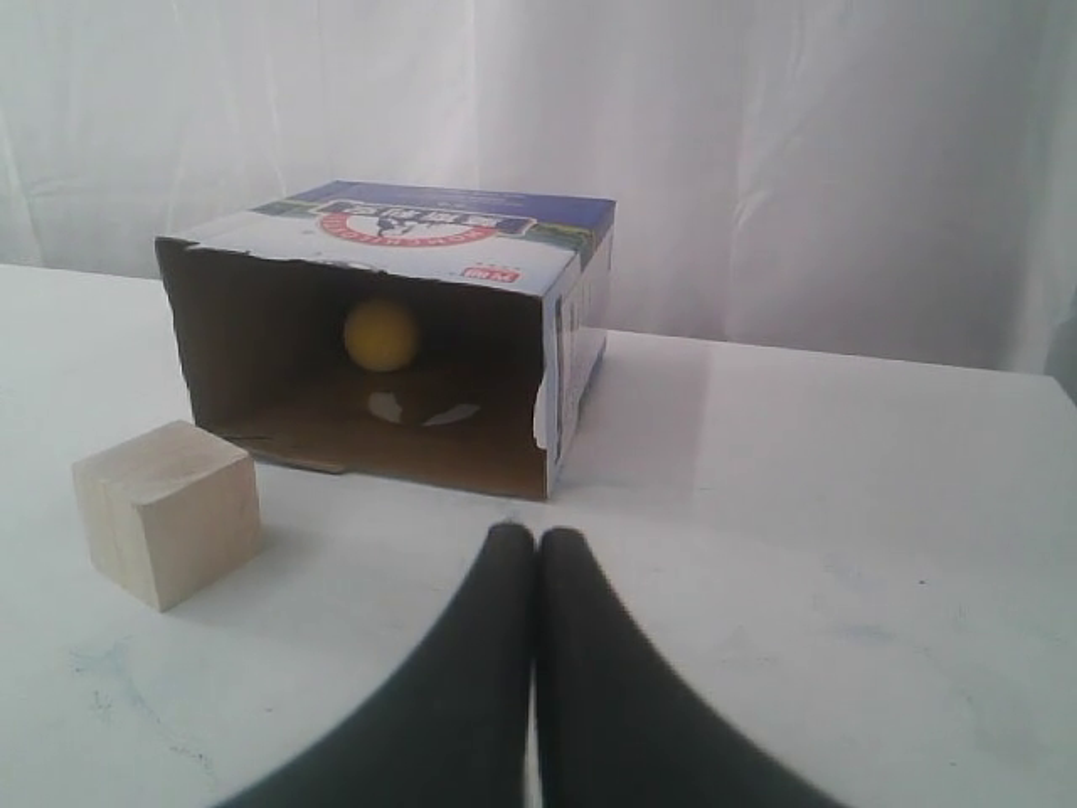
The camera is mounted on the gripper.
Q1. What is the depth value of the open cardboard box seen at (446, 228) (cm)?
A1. 55.9 cm

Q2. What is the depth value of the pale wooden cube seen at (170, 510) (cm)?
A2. 39.5 cm

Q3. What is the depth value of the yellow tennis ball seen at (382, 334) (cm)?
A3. 65.5 cm

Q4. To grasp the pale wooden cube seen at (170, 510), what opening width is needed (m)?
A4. 0.089 m

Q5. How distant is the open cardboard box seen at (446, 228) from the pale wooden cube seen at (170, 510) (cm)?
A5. 25.7 cm

